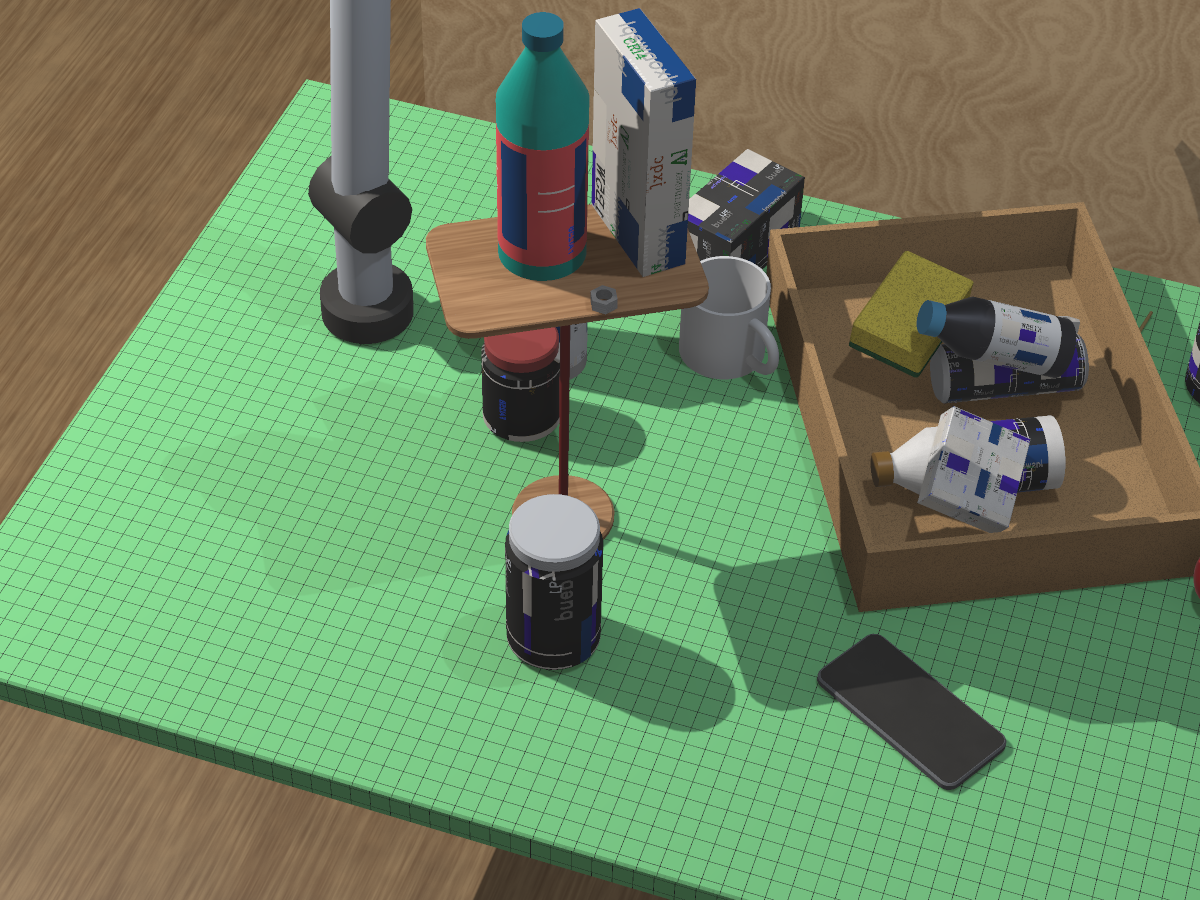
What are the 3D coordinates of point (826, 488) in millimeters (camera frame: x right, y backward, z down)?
(197, -2144, 33)

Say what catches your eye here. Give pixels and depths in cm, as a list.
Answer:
- box (642,140): 181.7 cm
- jar (521,384): 213.1 cm

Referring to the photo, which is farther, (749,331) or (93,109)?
(93,109)

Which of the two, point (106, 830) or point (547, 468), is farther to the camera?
point (106, 830)

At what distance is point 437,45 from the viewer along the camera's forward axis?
2.899 metres

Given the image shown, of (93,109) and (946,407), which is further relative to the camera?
(93,109)

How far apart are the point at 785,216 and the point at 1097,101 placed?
19.56 inches

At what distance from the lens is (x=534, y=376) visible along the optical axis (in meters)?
2.130

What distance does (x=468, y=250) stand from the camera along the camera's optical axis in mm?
1922

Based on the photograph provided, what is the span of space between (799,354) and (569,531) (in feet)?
1.207

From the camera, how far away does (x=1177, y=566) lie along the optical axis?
6.839 feet

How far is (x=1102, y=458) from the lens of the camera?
7.174 ft

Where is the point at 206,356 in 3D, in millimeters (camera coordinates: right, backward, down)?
(-360, -2259, -86)

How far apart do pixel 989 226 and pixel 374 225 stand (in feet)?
1.899

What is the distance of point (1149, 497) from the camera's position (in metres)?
2.155

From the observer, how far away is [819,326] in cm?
229.7

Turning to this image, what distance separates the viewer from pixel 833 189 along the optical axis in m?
2.853

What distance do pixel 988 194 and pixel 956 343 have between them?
2.263 feet
